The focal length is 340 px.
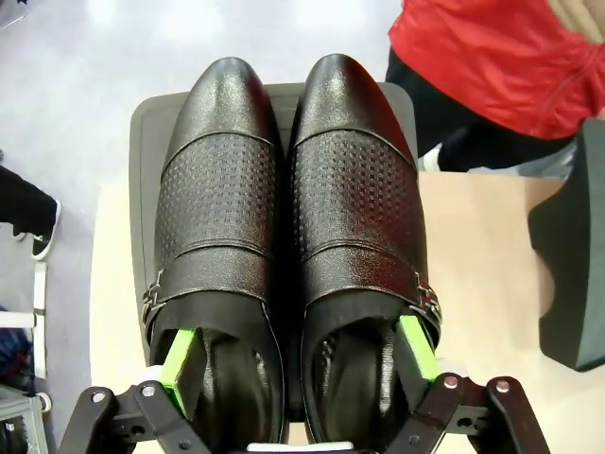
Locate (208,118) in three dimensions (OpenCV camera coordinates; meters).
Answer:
(-0.053, -0.065, 0.183)

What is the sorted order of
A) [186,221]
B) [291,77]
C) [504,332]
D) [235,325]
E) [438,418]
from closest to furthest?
[438,418]
[235,325]
[186,221]
[504,332]
[291,77]

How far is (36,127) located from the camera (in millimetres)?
1401

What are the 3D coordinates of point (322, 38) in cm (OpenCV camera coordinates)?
(10.0, -93.3, 147.0)

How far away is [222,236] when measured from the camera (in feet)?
0.502

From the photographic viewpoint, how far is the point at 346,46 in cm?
146.0

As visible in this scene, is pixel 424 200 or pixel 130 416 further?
pixel 424 200

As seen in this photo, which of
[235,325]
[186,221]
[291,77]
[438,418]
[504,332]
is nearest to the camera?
[438,418]

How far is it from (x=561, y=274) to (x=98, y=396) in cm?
38.4

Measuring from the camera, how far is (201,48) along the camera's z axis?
1469 mm

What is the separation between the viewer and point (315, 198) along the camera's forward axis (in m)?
0.172

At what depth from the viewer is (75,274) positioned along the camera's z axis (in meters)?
1.259

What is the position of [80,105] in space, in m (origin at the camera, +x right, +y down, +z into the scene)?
(-1.134, -0.650, 1.419)

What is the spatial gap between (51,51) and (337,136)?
7.732ft

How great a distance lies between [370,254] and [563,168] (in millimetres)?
1540

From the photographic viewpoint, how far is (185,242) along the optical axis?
152 mm

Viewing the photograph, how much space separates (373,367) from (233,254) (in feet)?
0.258

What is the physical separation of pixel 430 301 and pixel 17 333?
171.6cm

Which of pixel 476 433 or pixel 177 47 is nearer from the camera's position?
pixel 476 433

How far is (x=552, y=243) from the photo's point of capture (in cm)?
29.4

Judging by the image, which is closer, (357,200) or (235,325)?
(235,325)

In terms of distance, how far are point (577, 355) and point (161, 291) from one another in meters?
0.361

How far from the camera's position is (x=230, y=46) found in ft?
4.807
